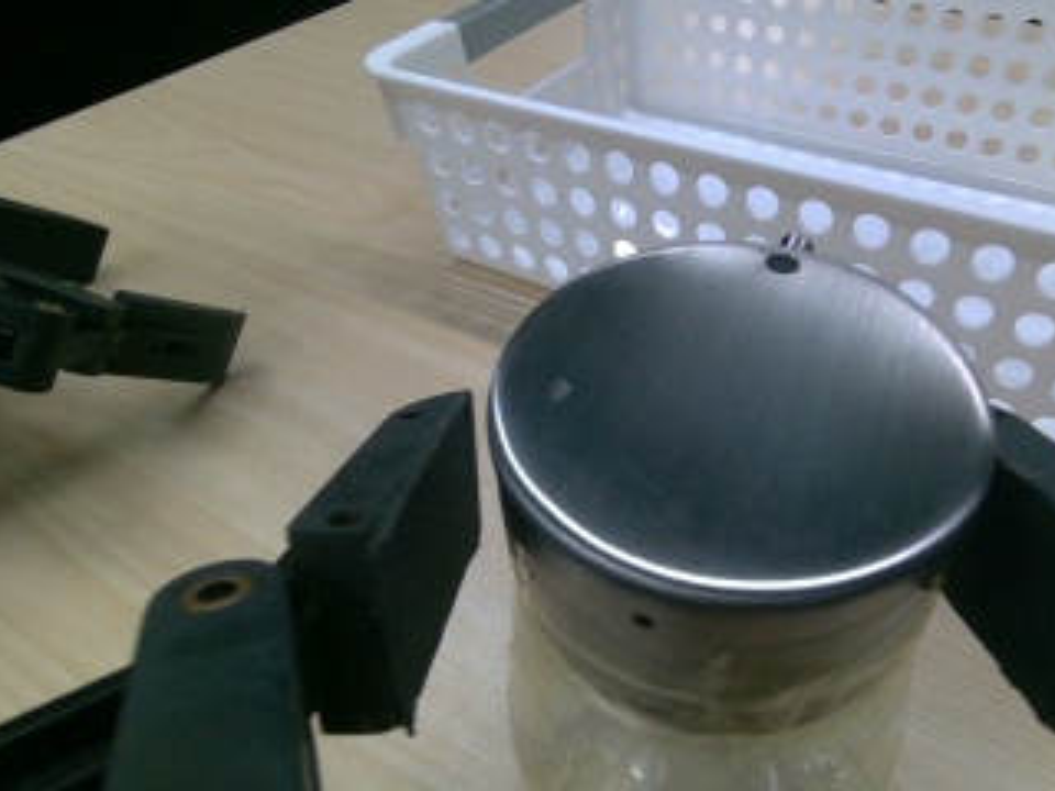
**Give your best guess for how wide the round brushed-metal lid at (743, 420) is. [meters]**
0.043 m

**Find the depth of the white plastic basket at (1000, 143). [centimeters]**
29.0 cm

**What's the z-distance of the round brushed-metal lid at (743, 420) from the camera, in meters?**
0.062 m

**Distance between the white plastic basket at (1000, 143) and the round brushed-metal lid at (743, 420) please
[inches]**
11.4 in

